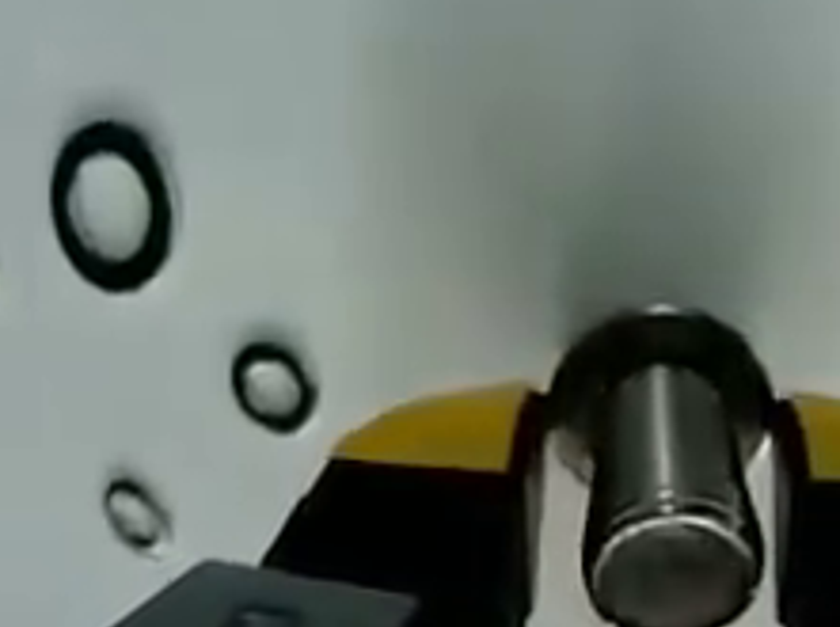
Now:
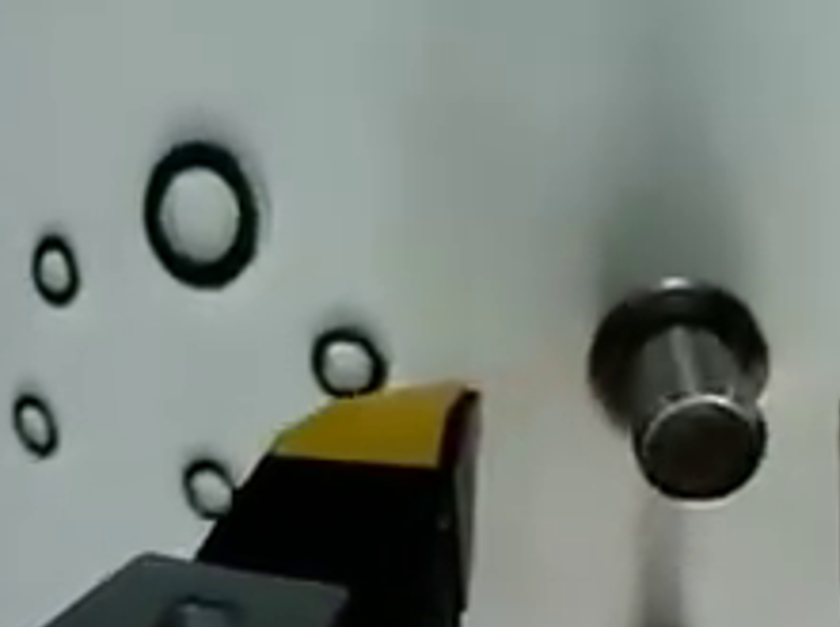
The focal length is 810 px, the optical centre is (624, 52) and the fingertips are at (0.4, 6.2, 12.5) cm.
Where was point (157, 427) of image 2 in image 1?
[76, 439]
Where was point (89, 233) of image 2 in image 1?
[1, 223]
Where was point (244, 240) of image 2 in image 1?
[157, 236]
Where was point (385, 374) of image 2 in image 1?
[315, 396]
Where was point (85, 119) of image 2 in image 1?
[10, 99]
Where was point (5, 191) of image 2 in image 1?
out of view
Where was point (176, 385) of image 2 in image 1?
[93, 394]
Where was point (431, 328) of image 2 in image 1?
[375, 344]
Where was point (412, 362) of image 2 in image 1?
[345, 383]
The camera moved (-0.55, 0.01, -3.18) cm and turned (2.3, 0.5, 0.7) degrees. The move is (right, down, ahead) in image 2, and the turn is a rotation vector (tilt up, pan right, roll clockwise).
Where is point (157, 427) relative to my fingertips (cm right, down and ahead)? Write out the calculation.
In image 1: (76, 439)
Lens distortion: too large to triangulate
Depth by eye ~ 16.1 cm
Right of the camera ~ -11.6 cm
Down from the camera ~ 9.3 cm
Offset = (right, down, depth) - fingertips = (-11.6, 9.3, 16.1) - (0.4, 6.2, 12.5) = (-12.0, 3.1, 3.6) cm
Would the fingertips close on that exact spot? no
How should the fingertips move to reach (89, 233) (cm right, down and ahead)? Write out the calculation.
In image 1: (1, 223)
Lens distortion: too large to triangulate
Depth by eye ~ 16.9 cm
Right of the camera ~ -13.6 cm
Down from the camera ~ 4.6 cm
Offset = (right, down, depth) - fingertips = (-13.6, 4.6, 16.9) - (0.4, 6.2, 12.5) = (-14.0, -1.6, 4.4) cm
Would the fingertips close on that exact spot? no
